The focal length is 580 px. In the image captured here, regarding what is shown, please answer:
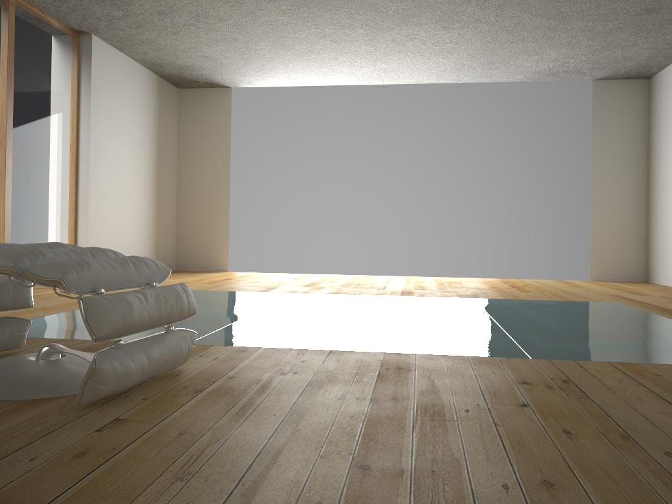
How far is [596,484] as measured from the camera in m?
1.12

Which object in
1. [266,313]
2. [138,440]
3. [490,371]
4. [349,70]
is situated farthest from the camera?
[349,70]

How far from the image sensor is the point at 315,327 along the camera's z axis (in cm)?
303

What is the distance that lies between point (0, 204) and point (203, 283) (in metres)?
1.89

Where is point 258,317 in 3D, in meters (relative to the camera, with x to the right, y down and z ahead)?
(-0.45, 0.48, 3.36)

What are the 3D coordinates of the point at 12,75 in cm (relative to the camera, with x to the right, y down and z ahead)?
(-267, -132, 481)

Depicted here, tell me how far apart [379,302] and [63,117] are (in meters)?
3.57

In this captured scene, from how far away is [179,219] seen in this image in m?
7.81

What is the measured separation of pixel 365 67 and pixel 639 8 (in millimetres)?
2872

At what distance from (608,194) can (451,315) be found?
14.5 ft

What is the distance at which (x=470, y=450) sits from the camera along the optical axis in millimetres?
1294

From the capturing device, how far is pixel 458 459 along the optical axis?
48.9 inches

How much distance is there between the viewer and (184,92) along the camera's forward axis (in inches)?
307

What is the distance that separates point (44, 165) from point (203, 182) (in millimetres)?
2632

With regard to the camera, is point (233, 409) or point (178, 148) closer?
point (233, 409)

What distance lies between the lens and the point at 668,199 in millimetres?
6432

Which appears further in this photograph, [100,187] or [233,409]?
[100,187]

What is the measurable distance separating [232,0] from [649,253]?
5496 mm

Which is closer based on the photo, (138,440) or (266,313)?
(138,440)

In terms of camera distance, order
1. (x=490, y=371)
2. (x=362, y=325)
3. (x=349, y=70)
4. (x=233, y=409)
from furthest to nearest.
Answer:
1. (x=349, y=70)
2. (x=362, y=325)
3. (x=490, y=371)
4. (x=233, y=409)

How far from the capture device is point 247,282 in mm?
5984

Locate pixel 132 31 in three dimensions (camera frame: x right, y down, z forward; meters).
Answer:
(-1.97, -1.98, 5.65)

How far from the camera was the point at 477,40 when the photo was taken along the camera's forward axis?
227 inches
